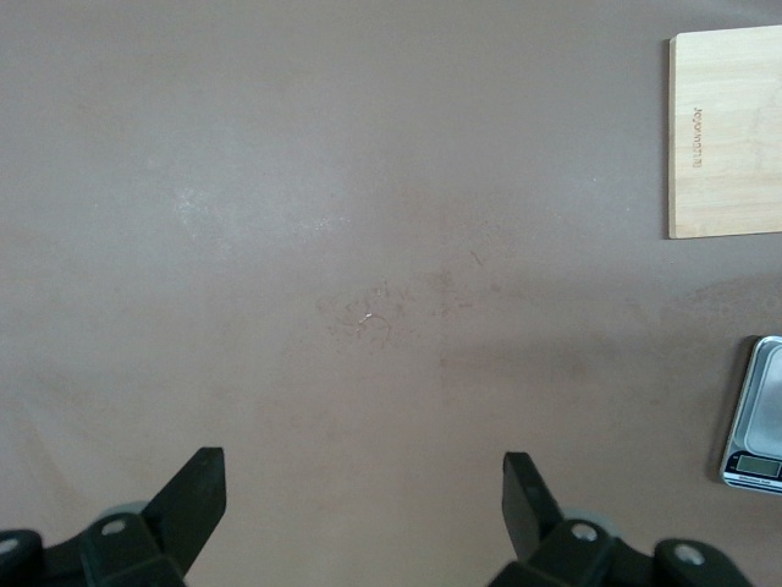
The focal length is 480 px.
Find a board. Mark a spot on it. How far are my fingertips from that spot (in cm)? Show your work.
Where the fingertips would meet: pixel (365, 477), depth ≈ 16.4 cm
Board: pixel (726, 72), depth ≈ 55.8 cm
Ahead = object depth - fingertip depth = 55.8 - 16.4 = 39.4 cm
Right of the fingertips ≈ 40.4 cm
Down from the fingertips ≈ -33.1 cm
Distance = √(ahead² + right² + down²) = √(39.4² + 40.4² + (-33.1)²) = 65.4 cm
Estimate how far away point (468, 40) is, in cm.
56.9
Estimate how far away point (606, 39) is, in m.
0.57
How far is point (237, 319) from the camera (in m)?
0.61
